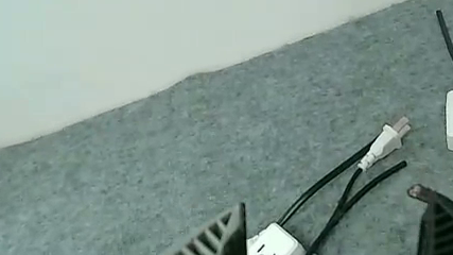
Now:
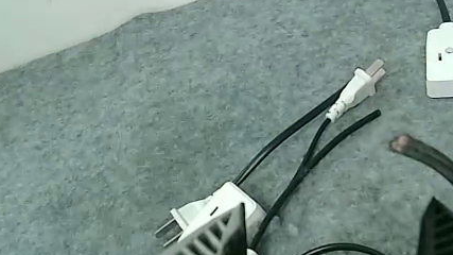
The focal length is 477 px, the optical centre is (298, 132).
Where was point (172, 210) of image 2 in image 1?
hidden
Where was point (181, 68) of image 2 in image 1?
[229, 123]
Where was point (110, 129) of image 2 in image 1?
[167, 176]
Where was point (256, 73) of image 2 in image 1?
[295, 128]
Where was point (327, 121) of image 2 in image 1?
[359, 171]
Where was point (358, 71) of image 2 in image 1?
[386, 127]
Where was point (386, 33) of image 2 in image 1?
[411, 93]
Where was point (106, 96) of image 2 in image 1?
[163, 146]
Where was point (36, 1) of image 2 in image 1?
[106, 64]
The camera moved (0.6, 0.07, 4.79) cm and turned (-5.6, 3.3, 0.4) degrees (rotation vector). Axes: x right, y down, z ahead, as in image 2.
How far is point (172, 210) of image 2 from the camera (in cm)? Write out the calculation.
Match in image 1: hidden, so can't triangulate
Estimated depth ~ 30.7 cm
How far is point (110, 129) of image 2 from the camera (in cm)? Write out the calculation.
Match in image 1: (167, 176)
Lens distortion: small
Without the rotation = (167, 176) rotated by (5.6, -3.3, -0.4) degrees = (138, 131)
Shift in x = 138 - 110 = 28 px
Pixels from centre = 138 - 298 = -160 px
Depth = (focal length * move right - pixels from centre * move ahead) / shift = (477 * 0.6 - (-160) * 4.79) / 28 = (286.2 - (-766.4)) / 28 = 1052.6 / 28 = 37.6 cm
